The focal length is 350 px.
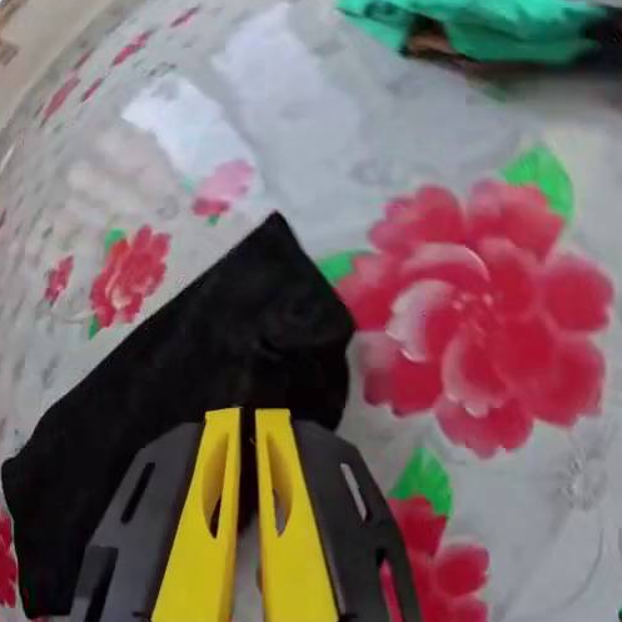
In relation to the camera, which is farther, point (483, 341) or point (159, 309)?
point (159, 309)

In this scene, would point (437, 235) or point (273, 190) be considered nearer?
point (437, 235)

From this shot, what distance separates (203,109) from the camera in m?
0.437

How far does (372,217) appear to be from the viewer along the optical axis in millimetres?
280

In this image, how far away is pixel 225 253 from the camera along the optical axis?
0.320 metres

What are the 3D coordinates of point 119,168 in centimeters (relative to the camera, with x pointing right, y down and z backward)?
(-27.2, -23.7, -47.7)

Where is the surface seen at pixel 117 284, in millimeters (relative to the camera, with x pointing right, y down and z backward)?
(-222, -42, -374)

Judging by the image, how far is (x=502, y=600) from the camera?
149 mm

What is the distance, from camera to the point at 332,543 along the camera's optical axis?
6.4cm

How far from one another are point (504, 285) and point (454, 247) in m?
0.044

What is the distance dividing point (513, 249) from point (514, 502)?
0.162m

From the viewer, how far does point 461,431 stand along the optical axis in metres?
0.201

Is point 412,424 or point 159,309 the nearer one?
point 412,424

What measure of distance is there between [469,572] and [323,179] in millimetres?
315

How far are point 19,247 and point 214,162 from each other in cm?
52.6

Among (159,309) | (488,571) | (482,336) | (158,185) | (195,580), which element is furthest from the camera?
(158,185)

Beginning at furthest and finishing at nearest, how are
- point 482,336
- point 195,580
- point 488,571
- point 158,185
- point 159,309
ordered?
point 158,185, point 159,309, point 482,336, point 488,571, point 195,580

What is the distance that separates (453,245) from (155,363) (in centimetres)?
26.1

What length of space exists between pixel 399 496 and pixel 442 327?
112mm

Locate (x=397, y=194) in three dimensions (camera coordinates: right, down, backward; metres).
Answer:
(0.070, -0.094, -0.280)

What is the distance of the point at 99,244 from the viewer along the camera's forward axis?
0.422 meters

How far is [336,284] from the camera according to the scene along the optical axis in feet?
0.885

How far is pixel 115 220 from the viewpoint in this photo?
0.425 meters
